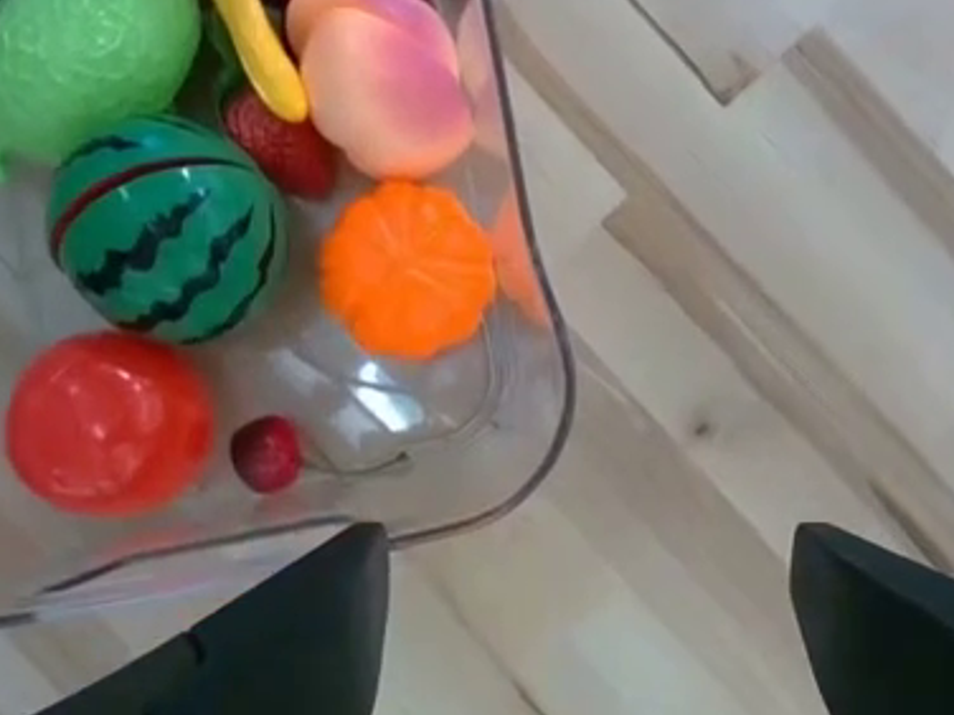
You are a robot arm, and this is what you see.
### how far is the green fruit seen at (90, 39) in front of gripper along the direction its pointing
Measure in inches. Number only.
5.7

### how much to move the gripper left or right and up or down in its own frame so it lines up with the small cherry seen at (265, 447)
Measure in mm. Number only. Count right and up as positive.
[-92, -40]

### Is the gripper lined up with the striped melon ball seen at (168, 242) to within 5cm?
no

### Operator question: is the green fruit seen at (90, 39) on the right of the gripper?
no

